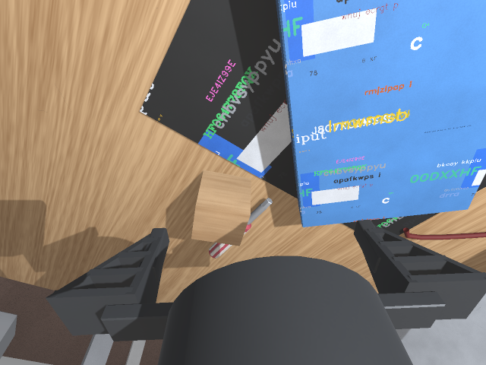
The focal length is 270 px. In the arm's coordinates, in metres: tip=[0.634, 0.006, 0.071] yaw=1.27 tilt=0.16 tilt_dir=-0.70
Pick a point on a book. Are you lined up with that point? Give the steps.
Book: pixel (384, 106)
Spot straight below the gripper: (258, 119)
Error right in the image ≈ 0.085 m
Error up in the image ≈ 0.026 m
Image right, in the arm's axes = (cos(yaw), sin(yaw)) = (cos(1.27), sin(1.27)) = (0.296, 0.955)
Image up, in the arm's axes = (-sin(yaw), cos(yaw)) = (-0.955, 0.296)
Move = error right × image right + error up × image up = 0.085 × (0.296, 0.955) + 0.026 × (-0.955, 0.296) = (0.000, 0.089) m
Target = tip + move = (0.634, 0.006) + (0.000, 0.089) = (0.634, 0.095) m
Distance to move = √(0.000² + 0.089²) = 0.089 m
Lined up (within 0.02 m)? 0.089 ≥ 0.02, so no
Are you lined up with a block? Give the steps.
Block: pixel (222, 208)
Spot straight below the gripper: (258, 119)
Error right in the image ≈ -0.032 m
Error up in the image ≈ -0.061 m
Image right, in the arm's axes = (cos(yaw), sin(yaw)) = (cos(1.27), sin(1.27)) = (0.296, 0.955)
Image up, in the arm's axes = (-sin(yaw), cos(yaw)) = (-0.955, 0.296)
Move = error right × image right + error up × image up = -0.032 × (0.296, 0.955) + (-0.061) × (-0.955, 0.296) = (0.049, -0.049) m
Target = tip + move = (0.634, 0.006) + (0.049, -0.049) = (0.683, -0.043) m
Distance to move = √(0.049² + (-0.049)²) = 0.069 m
Lined up (within 0.02 m)? 0.069 ≥ 0.02, so no
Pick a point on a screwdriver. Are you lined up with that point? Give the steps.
Screwdriver: pixel (222, 248)
Spot straight below the gripper: (258, 119)
Error right in the image ≈ -0.043 m
Error up in the image ≈ -0.166 m
Image right, in the arm's axes = (cos(yaw), sin(yaw)) = (cos(1.27), sin(1.27)) = (0.296, 0.955)
Image up, in the arm's axes = (-sin(yaw), cos(yaw)) = (-0.955, 0.296)
Move = error right × image right + error up × image up = -0.043 × (0.296, 0.955) + (-0.166) × (-0.955, 0.296) = (0.146, -0.090) m
Target = tip + move = (0.634, 0.006) + (0.146, -0.090) = (0.780, -0.084) m
Distance to move = √(0.146² + (-0.090)²) = 0.172 m
Lined up (within 0.02 m)? 0.172 ≥ 0.02, so no
